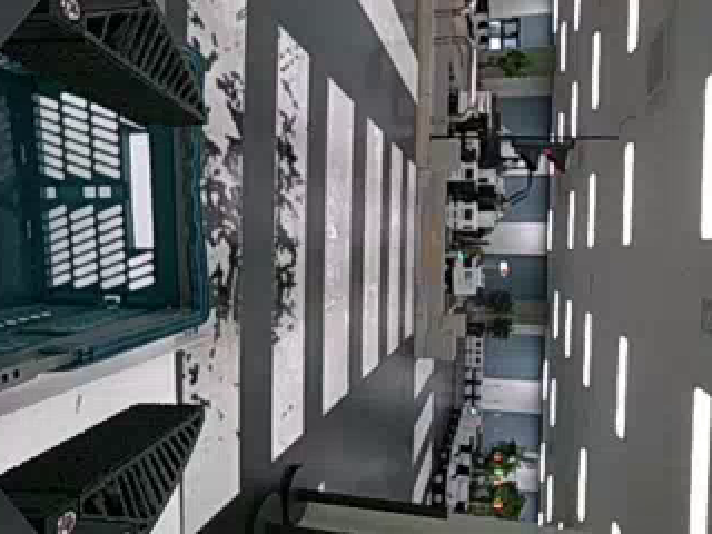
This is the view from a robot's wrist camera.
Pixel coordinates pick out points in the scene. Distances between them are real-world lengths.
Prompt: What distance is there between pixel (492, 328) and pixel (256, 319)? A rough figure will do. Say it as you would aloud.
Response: one thousand one hundred seventy centimetres

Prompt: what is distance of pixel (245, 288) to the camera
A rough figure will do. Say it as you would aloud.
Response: two hundred twenty-four centimetres

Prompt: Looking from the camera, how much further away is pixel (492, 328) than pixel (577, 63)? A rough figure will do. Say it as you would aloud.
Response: three hundred sixty-four centimetres

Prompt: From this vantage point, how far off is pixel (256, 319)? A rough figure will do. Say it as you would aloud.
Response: two hundred thirty-five centimetres

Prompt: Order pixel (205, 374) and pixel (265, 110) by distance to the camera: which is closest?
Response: pixel (205, 374)

